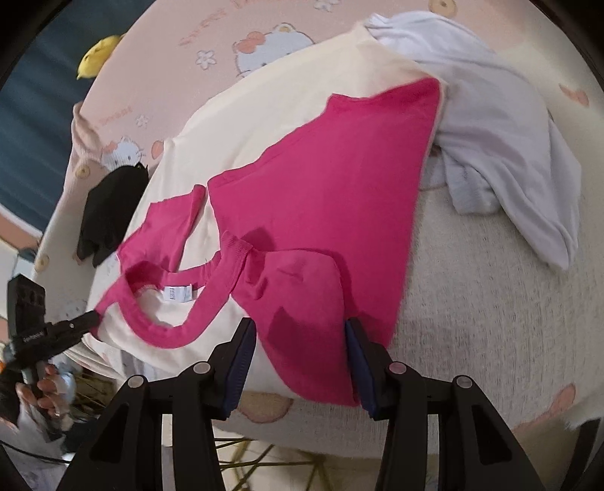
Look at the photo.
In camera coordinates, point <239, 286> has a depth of 16.4 cm.
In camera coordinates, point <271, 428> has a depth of 13.0 cm.
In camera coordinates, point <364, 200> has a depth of 14.4 cm.
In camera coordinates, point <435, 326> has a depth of 10.4 cm.
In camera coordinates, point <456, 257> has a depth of 11.0 cm.
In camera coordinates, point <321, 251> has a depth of 14.7 cm.
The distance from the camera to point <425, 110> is 12.3 cm.
